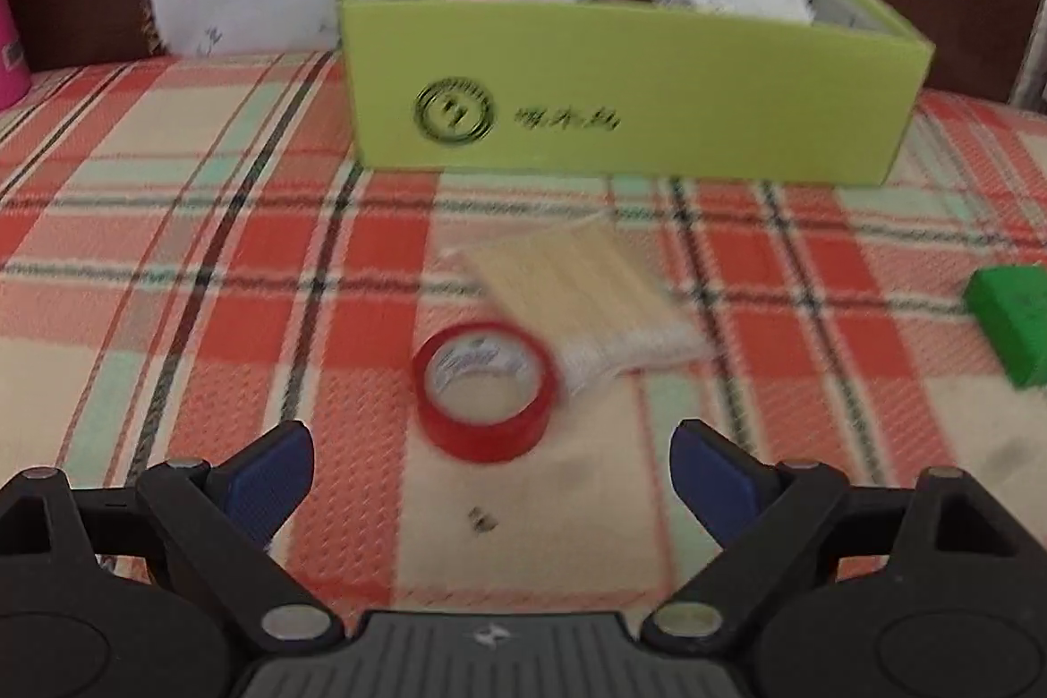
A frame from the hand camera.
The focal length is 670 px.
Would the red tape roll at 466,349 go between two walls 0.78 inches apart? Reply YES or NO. NO.
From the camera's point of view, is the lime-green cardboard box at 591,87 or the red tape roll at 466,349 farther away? Ranking the red tape roll at 466,349 and the lime-green cardboard box at 591,87 by depth, the farther comes out as the lime-green cardboard box.
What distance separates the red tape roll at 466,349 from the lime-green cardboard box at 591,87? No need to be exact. Measured point to point, the red tape roll at 466,349 and the lime-green cardboard box at 591,87 are 13 centimeters apart.
